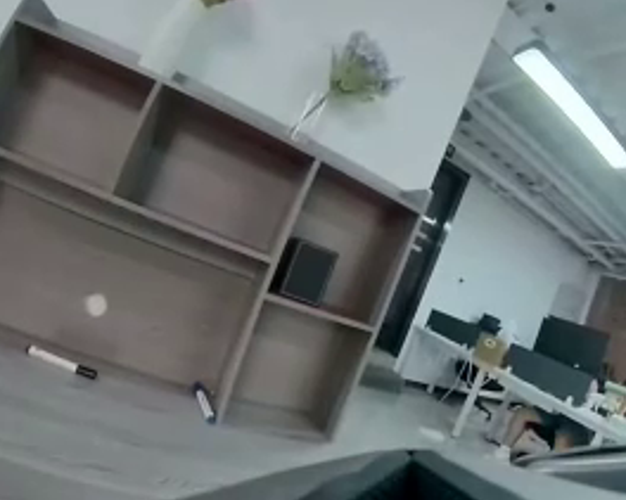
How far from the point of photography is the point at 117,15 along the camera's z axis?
670mm

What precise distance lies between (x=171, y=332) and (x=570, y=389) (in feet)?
7.794

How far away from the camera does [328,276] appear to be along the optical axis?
27.97 inches

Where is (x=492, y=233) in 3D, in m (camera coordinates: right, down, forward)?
(2.046, -0.222, 3.793)

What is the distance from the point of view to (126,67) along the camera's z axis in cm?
55.8

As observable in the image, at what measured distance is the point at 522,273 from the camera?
3933 millimetres

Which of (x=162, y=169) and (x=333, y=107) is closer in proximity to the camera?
(x=162, y=169)

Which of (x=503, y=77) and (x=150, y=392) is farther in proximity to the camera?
(x=503, y=77)

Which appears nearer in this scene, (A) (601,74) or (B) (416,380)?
(A) (601,74)

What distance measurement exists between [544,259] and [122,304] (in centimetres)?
469.2

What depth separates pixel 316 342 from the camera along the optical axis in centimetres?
80.5

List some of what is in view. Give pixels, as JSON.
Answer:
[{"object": "marker", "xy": [58, 361]}]

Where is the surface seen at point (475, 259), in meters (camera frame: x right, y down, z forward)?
(1.817, 0.089, 3.757)

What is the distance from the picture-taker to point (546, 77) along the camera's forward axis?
5.003 ft

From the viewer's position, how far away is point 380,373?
3345mm

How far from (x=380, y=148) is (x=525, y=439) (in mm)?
2614

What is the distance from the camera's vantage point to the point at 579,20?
1.479 metres

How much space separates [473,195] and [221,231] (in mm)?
3587
